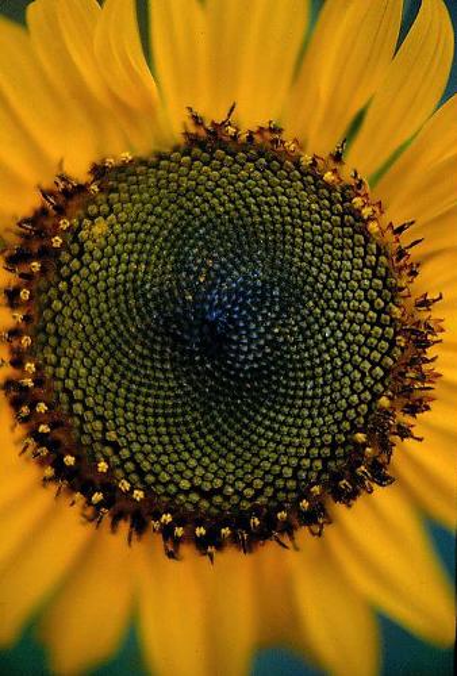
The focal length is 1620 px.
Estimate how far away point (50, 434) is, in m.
0.39
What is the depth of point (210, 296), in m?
0.38
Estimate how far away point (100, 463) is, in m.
0.39
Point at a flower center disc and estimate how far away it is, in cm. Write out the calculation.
Position in the image: (214, 341)
Edge pixels: (206, 134), (214, 548)
Apparent size = √((214 − 206)² + (548 − 134)²) = 414 px
True size ≈ 9.8 cm
Depth = focal length × true size ÷ apparent size = 1620 × 9.8 ÷ 414 = 38.3 cm
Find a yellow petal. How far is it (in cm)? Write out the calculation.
Position in the image: (276, 600)
Edge pixels: (267, 544), (284, 644)
Apparent size = √((284 − 267)² + (644 − 544)²) = 101 px
True size ≈ 2.5 cm
Depth = focal length × true size ÷ apparent size = 1620 × 2.5 ÷ 101 = 40.1 cm
